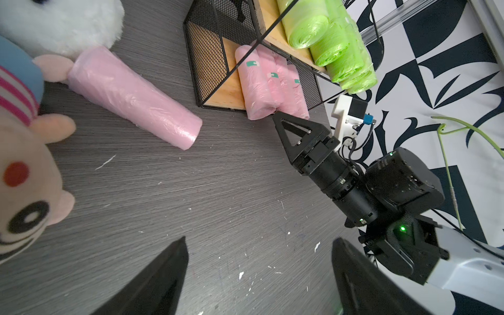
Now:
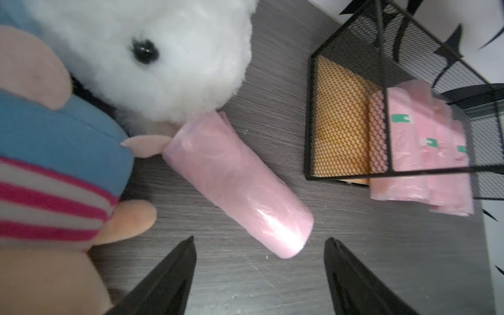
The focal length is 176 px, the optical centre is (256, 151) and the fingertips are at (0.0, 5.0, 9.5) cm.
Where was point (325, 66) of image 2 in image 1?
[195, 29]
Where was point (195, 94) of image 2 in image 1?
[84, 30]
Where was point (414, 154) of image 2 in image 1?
[262, 83]
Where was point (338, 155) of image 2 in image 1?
[219, 90]
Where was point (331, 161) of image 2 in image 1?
[215, 93]
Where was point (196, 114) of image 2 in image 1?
[88, 47]
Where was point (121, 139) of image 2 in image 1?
[31, 58]
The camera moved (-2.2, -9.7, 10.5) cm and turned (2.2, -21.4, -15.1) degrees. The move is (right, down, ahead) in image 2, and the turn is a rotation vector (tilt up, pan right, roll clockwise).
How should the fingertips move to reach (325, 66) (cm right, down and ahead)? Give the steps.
Match in image 1: (195, 29)
Lens distortion: small, but non-square pixels can throw off triangulation
Depth by eye ≈ 23.1 cm
Right of the camera ≈ 9.0 cm
Down from the camera ≈ -10.5 cm
Offset = (right, down, depth) − fingertips = (9.0, -10.5, 23.1) − (0.0, 5.0, 9.5) = (9.0, -15.5, 13.6) cm
Would closing now pinch that exact spot? no
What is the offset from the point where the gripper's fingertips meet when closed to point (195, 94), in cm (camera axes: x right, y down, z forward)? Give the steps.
Match in image 1: (84, 30)
Lens distortion: small, but non-square pixels can throw off triangulation
Depth by eye ≈ 10.6 cm
Right of the camera = (x − centre x) × depth / focal length = (195 − 256) × 10.6 / 176 = -3.7 cm
Down from the camera = (y − centre y) × depth / focal length = (94 − 151) × 10.6 / 176 = -3.4 cm
Offset = (right, down, depth) − fingertips = (-3.7, -3.4, 10.6) − (0.0, 5.0, 9.5) = (-3.7, -8.4, 1.1) cm
Would closing now pinch that exact spot? no
